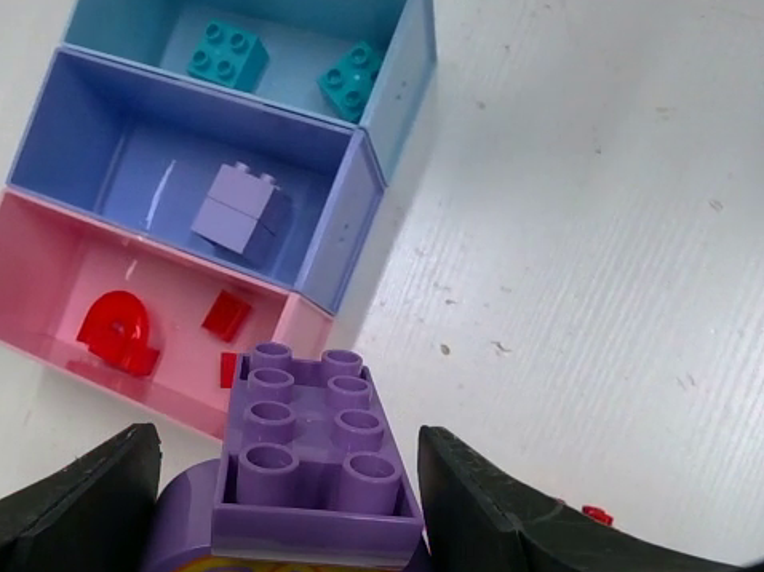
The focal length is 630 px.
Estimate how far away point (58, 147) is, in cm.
32.7
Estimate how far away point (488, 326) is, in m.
0.317
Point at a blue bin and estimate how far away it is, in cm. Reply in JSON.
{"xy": [127, 143], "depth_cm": 37.0}
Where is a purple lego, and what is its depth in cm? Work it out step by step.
Pixel: (312, 489)
Opposite edges: (223, 447), (399, 460)
Size in pixels = √((399 - 223)² + (460 - 447)²) = 176 px
Physical size ≈ 2.8 cm
Depth = focal length × physical size / size in pixels = 630 × 2.8 / 176 = 10.0 cm
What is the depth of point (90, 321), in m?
0.356
